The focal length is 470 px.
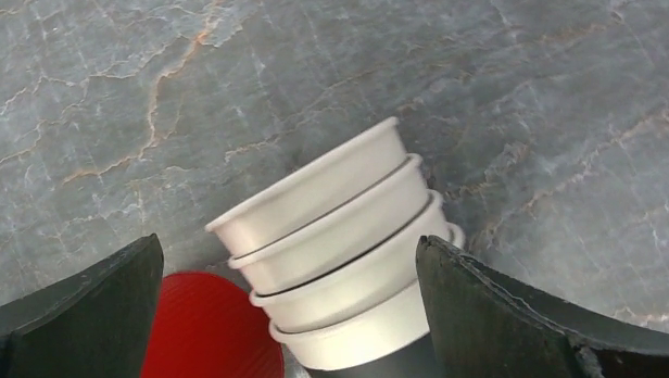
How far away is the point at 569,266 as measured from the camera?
0.219 metres

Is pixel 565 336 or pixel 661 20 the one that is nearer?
pixel 565 336

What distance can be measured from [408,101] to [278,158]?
7.3cm

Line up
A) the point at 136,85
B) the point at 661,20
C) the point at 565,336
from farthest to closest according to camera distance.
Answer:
the point at 136,85 > the point at 661,20 > the point at 565,336

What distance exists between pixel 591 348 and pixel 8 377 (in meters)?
0.083

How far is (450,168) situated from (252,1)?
0.434 ft

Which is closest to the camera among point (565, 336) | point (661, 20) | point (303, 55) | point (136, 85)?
point (565, 336)

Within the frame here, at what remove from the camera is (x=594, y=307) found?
0.219m

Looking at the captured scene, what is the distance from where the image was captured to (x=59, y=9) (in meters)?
0.277

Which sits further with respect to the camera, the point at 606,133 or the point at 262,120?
the point at 262,120

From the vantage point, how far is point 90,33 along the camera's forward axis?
27.3cm

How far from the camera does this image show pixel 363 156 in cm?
16.5

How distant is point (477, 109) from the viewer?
0.724 ft

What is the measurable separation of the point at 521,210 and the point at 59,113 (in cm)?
27.7

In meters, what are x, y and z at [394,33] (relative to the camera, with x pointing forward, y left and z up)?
(0.226, -0.028, 0.074)

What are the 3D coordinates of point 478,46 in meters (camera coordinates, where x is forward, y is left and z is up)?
(0.217, -0.064, 0.064)

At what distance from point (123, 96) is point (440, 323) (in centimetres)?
23.1

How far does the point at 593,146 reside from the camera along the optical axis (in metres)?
0.210

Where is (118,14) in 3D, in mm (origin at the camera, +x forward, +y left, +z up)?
(266, 127, 103)

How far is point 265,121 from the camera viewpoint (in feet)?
0.818

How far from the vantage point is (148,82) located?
266 mm

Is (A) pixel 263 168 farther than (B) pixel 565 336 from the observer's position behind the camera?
Yes

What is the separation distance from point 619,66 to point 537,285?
10.0cm
